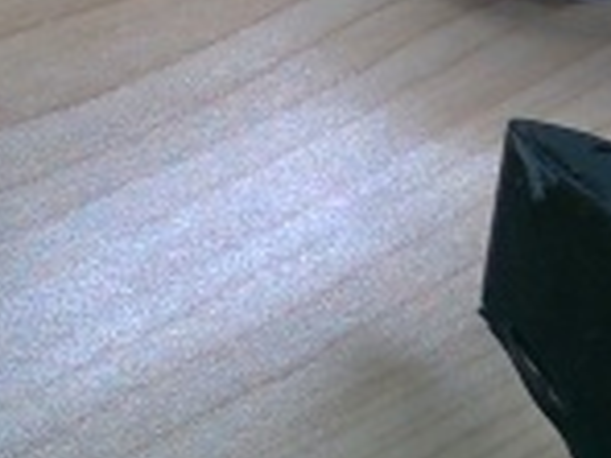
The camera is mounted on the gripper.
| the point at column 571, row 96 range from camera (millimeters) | 147 |
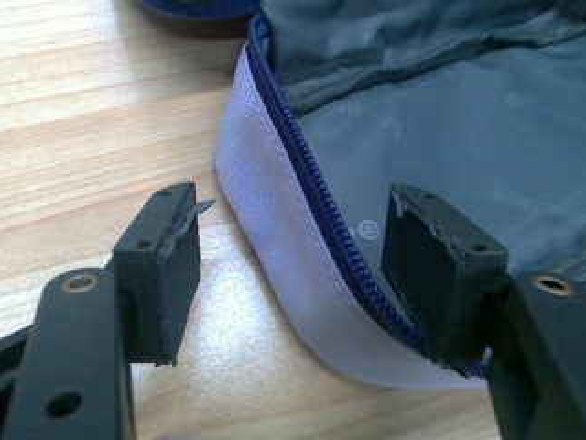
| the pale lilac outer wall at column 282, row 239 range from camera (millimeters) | 104 |
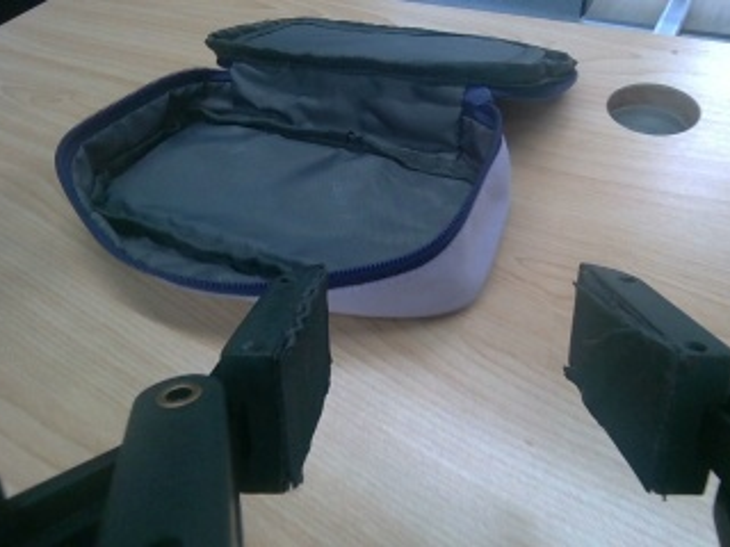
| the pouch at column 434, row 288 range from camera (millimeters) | 191 |
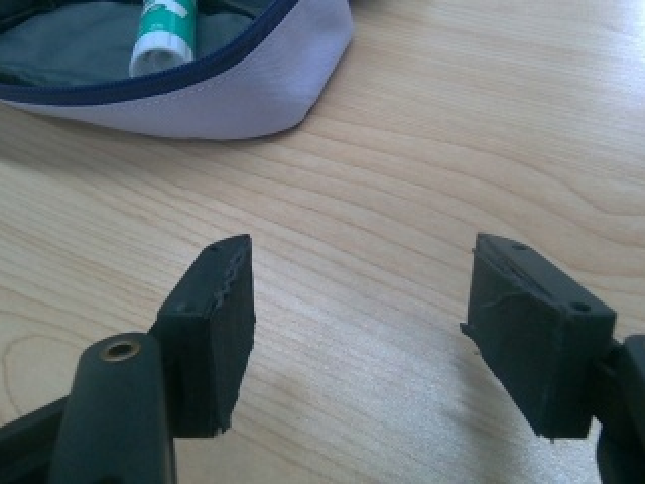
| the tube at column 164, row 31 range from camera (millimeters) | 183 |
